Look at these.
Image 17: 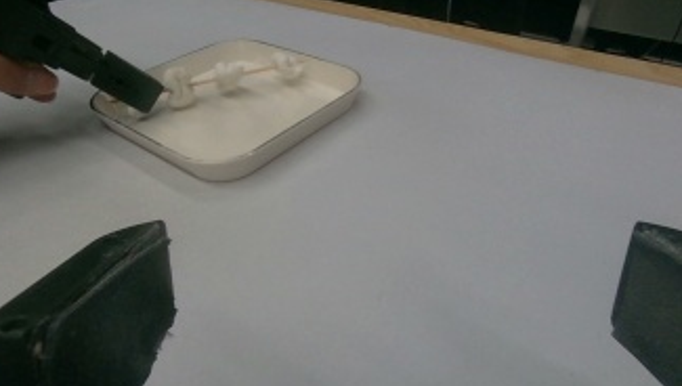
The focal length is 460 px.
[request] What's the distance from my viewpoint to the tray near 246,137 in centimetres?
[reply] 30.5 cm
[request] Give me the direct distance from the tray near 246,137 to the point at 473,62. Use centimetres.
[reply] 21.3 cm
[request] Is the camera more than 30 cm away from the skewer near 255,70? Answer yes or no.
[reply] Yes
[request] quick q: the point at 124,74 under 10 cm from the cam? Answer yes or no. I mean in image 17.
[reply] No
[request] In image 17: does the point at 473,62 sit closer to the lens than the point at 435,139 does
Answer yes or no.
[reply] No
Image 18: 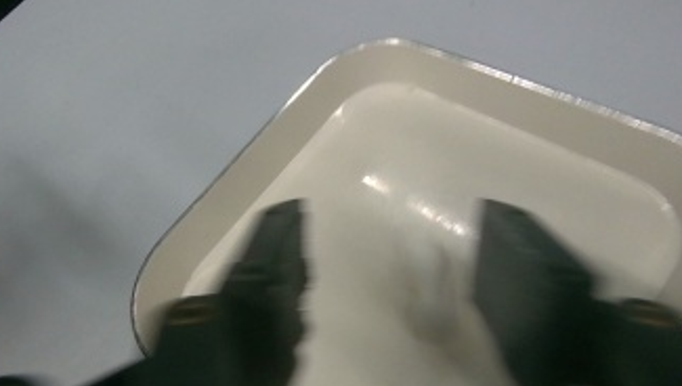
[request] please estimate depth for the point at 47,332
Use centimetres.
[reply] 19.1 cm
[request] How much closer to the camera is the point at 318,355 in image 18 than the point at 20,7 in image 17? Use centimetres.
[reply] 9.7 cm
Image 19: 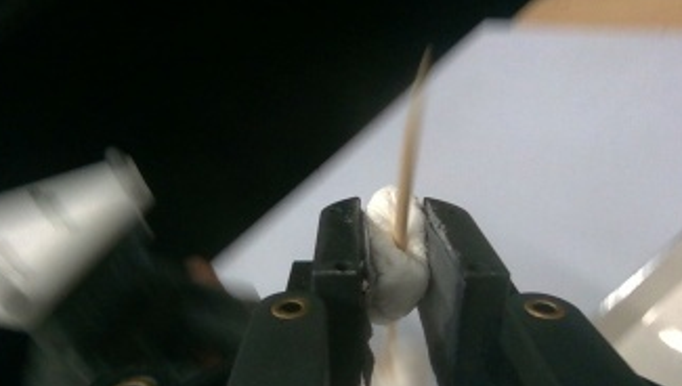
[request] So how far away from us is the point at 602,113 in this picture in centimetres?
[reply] 31.4 cm
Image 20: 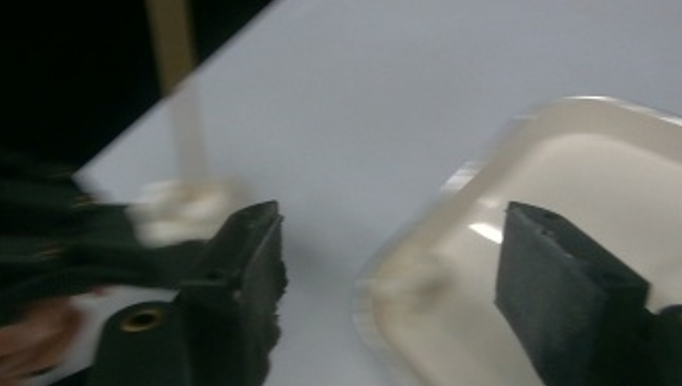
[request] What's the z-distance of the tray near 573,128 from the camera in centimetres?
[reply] 21.5 cm
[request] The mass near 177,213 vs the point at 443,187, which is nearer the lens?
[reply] The mass near 177,213
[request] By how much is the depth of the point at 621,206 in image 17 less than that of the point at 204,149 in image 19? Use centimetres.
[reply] 65.6 cm
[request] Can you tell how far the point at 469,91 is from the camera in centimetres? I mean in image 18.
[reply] 17.2 cm
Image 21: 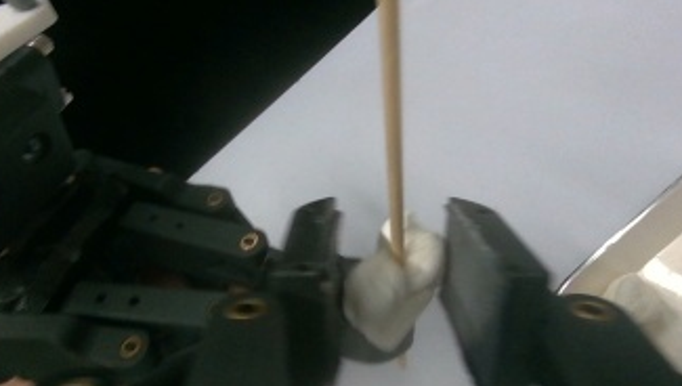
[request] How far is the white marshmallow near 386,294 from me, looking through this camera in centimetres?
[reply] 9.1 cm
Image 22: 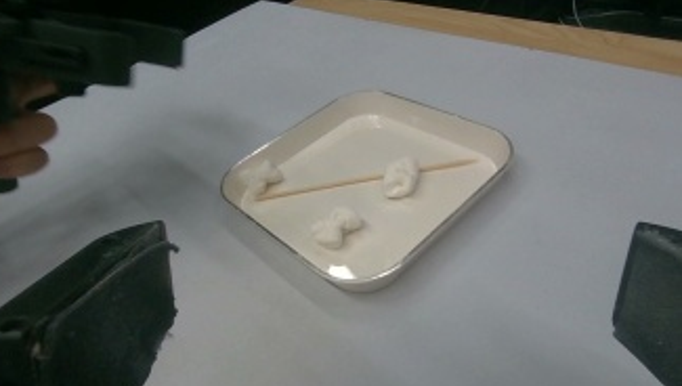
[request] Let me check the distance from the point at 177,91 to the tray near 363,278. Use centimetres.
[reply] 33.7 cm
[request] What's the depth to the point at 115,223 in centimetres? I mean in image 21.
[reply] 13.7 cm
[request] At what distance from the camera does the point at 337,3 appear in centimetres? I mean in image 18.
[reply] 24.0 cm
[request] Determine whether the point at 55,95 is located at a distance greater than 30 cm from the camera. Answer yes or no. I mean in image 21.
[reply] No
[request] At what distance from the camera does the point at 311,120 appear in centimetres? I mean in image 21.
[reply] 37.1 cm
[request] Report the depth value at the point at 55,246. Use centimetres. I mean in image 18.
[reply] 21.5 cm
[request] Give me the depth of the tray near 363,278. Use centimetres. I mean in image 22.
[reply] 22.5 cm
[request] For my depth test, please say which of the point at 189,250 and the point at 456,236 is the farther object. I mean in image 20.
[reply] The point at 456,236
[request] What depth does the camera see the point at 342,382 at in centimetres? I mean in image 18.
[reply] 14.0 cm
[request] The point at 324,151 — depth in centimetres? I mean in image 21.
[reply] 33.4 cm
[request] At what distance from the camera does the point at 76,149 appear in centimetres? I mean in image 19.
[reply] 81.8 cm
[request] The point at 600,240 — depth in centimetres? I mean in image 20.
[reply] 18.3 cm
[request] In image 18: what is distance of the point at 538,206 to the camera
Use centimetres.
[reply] 14.9 cm
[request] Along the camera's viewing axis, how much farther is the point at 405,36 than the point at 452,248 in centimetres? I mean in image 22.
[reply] 21.3 cm
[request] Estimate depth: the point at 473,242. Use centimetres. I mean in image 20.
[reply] 20.7 cm
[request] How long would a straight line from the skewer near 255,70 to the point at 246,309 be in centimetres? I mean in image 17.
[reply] 24.1 cm
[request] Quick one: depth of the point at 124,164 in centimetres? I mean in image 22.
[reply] 38.3 cm
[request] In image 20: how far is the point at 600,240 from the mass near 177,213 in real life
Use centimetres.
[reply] 16.2 cm
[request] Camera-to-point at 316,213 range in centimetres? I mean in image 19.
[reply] 43.1 cm
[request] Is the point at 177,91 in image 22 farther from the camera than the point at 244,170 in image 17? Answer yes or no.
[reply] Yes
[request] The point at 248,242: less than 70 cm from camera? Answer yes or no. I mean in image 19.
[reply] Yes
